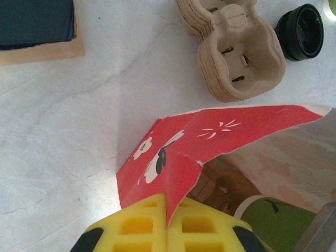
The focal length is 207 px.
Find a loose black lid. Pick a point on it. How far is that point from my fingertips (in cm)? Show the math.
Where the fingertips would meet: at (166, 204), depth ≈ 9.3 cm
Loose black lid: at (300, 30), depth ≈ 37.0 cm
Forward = object depth − fingertip depth = 37.0 − 9.3 = 27.7 cm
Right of the fingertips ≈ 24.5 cm
Down from the fingertips ≈ -21.0 cm
Total distance = √(forward² + right² + down²) = √(27.7² + 24.5² + (-21.0)²) = 42.5 cm
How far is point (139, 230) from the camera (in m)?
0.072
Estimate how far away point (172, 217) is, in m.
0.068
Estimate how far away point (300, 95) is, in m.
0.398
